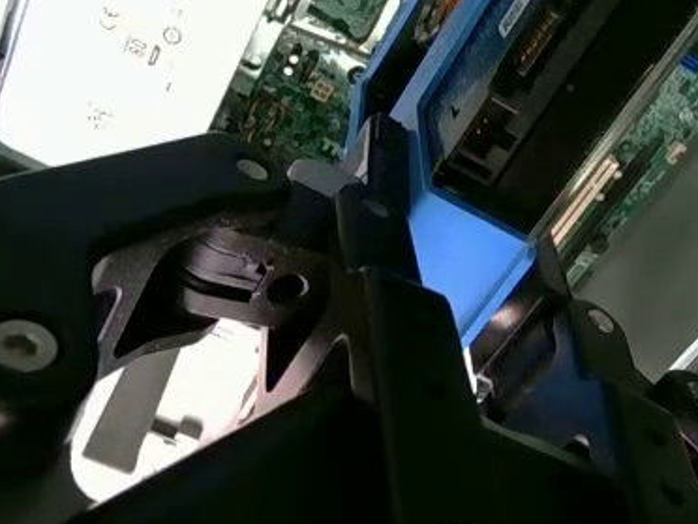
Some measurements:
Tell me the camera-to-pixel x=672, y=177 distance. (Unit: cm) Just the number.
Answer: 43.8
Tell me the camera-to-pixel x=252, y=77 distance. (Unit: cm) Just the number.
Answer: 42.6
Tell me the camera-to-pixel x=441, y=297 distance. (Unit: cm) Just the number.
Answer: 9.8
